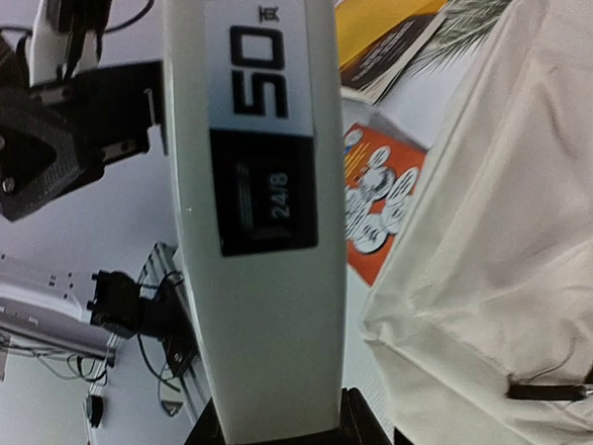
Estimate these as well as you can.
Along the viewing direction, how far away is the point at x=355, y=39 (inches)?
around 18.1 in
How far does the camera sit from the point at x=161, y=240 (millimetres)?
around 693 mm
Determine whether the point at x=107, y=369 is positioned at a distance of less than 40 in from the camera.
yes
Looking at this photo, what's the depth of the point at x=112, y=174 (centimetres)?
around 58.1 cm
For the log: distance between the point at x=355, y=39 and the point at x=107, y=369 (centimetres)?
around 86.4 cm
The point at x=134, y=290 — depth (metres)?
around 0.493 m
